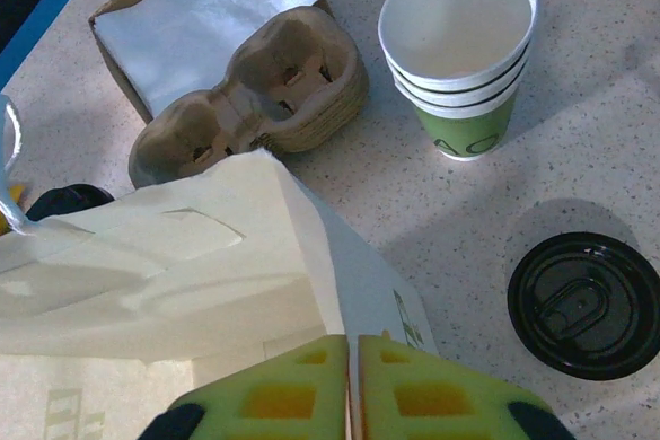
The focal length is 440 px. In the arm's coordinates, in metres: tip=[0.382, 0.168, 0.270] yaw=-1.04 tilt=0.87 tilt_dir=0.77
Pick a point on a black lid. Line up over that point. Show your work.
Black lid: pixel (588, 304)
Going straight down, the gripper lands at: (447, 365)
Gap right in the picture: about 0.096 m
Gap up in the picture: about 0.037 m
Picture right, in the arm's axes = (cos(yaw), sin(yaw)) = (cos(-1.04), sin(-1.04)) = (0.506, -0.862)
Picture up, in the arm's axes = (-sin(yaw), cos(yaw)) = (0.862, 0.506)
Move = gap right * picture right + gap up * picture up = 0.096 * (0.506, -0.862) + 0.037 * (0.862, 0.506) = (0.080, -0.064) m
Target = tip + move = (0.382, 0.168) + (0.080, -0.064) = (0.462, 0.104) m
Distance to move = sqrt(0.080^2 + (-0.064)^2) = 0.102 m
Lined up before the move (within 0.02 m)? 0.102 >= 0.02, so no
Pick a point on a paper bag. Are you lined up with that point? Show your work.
Paper bag: pixel (232, 261)
Going straight down, the gripper lands at: (447, 365)
Gap right in the picture: about -0.068 m
Gap up in the picture: about 0.040 m
Picture right, in the arm's axes = (cos(yaw), sin(yaw)) = (cos(-1.04), sin(-1.04)) = (0.506, -0.862)
Picture up, in the arm's axes = (-sin(yaw), cos(yaw)) = (0.862, 0.506)
Move = gap right * picture right + gap up * picture up = -0.068 * (0.506, -0.862) + 0.040 * (0.862, 0.506) = (0.000, 0.079) m
Target = tip + move = (0.382, 0.168) + (0.000, 0.079) = (0.382, 0.247) m
Distance to move = sqrt(0.000^2 + 0.079^2) = 0.079 m
Lined up (within 0.02 m)? 0.079 >= 0.02, so no
